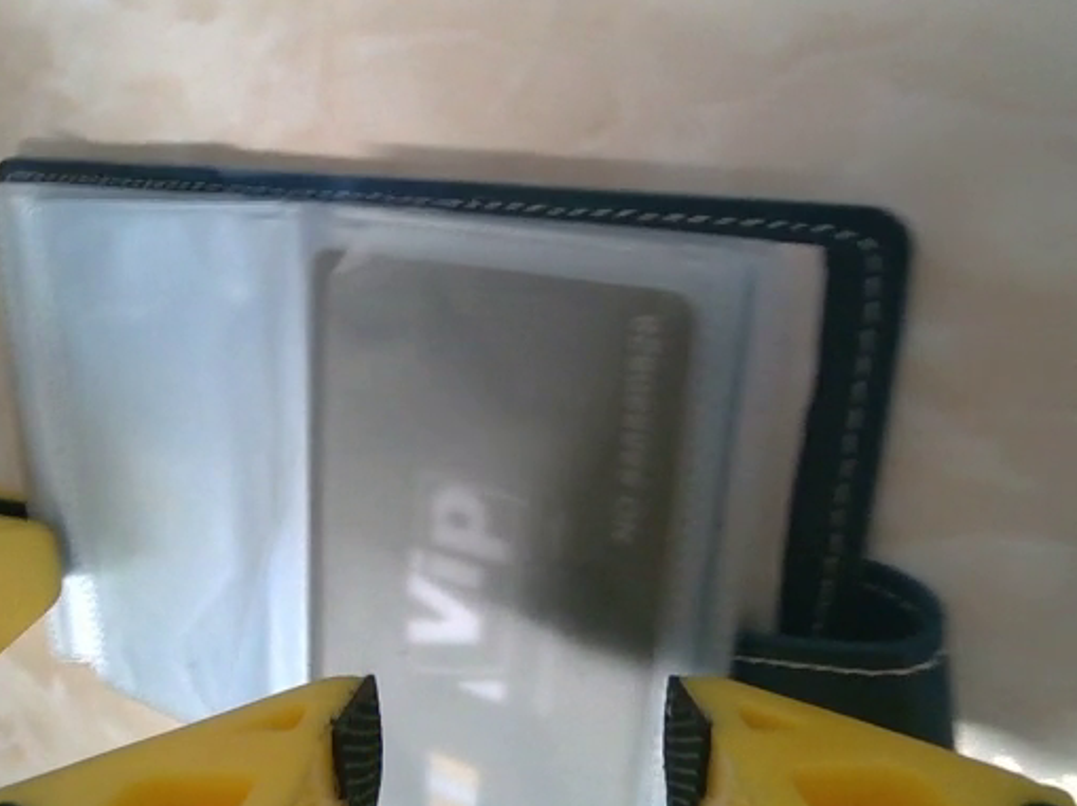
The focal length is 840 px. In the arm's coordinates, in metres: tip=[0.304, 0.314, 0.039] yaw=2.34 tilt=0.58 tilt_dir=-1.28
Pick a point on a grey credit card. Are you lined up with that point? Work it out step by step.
Grey credit card: pixel (498, 500)
Spot straight below the gripper: (584, 656)
Offset right in the image ≈ -0.012 m
Offset up in the image ≈ 0.019 m
Image right, in the arm's axes = (cos(yaw), sin(yaw)) = (cos(2.34), sin(2.34)) = (-0.696, 0.718)
Image up, in the arm's axes = (-sin(yaw), cos(yaw)) = (-0.718, -0.696)
Move = offset right × image right + offset up × image up = -0.012 × (-0.696, 0.718) + 0.019 × (-0.718, -0.696) = (-0.005, -0.022) m
Target = tip + move = (0.304, 0.314) + (-0.005, -0.022) = (0.299, 0.292) m
Length of the move = √((-0.005)² + (-0.022)²) = 0.023 m
Lined up (within 0.02 m)? 0.023 ≥ 0.02, so no
